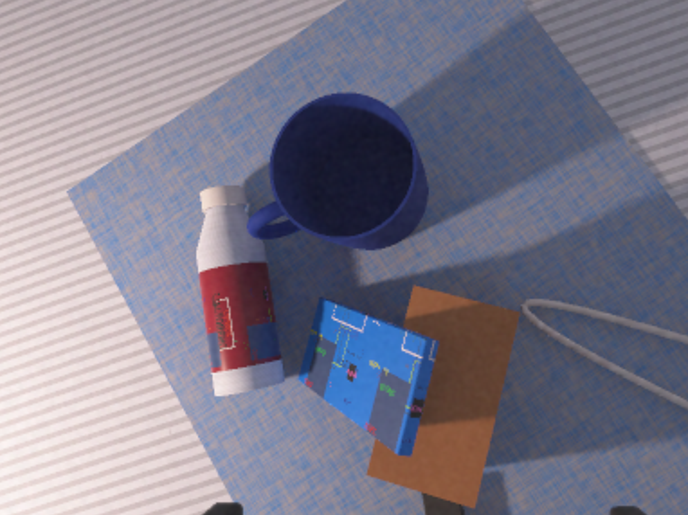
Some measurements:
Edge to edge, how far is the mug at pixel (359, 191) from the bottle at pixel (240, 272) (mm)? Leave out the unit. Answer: 9
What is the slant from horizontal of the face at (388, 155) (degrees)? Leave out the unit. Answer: 0
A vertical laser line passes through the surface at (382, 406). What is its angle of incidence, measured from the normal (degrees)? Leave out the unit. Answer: 51
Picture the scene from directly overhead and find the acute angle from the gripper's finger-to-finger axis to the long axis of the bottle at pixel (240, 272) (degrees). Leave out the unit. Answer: 79
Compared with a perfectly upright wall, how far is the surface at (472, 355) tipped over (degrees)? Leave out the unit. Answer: 90
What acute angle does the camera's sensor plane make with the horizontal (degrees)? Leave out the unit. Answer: 14
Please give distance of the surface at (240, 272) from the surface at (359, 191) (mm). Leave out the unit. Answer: 100
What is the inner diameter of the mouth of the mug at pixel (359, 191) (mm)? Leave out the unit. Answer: 83
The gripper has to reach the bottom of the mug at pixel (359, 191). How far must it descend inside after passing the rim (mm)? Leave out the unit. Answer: 86
